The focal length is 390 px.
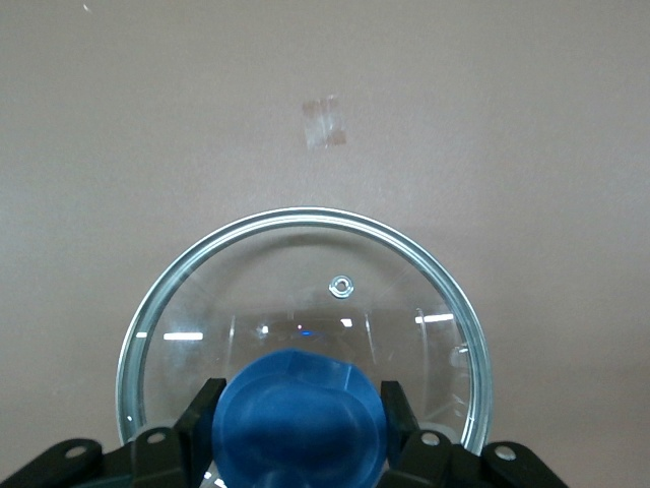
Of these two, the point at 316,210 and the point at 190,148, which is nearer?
the point at 316,210

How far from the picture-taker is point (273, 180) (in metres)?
0.235

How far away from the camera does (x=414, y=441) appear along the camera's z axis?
0.111 metres

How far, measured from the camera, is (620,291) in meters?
0.236

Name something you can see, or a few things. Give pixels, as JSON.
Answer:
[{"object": "glass lid", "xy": [306, 275]}]

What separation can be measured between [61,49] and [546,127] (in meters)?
0.298

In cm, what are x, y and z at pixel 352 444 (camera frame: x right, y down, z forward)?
(0.9, 6.8, 13.6)

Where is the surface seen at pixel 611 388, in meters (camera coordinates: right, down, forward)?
(0.171, 0.084, 0.235)

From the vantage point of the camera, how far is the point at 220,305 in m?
0.236

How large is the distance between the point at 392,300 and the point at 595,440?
148 mm

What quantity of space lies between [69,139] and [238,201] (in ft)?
0.356

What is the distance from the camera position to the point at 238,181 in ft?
0.771

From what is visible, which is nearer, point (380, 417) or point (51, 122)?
point (380, 417)

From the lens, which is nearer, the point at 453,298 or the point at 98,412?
the point at 453,298

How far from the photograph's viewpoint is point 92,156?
23.4cm

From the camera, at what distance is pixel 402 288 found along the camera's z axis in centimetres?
23.9

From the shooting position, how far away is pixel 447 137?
0.237 meters

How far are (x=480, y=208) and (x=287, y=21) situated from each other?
0.163 m
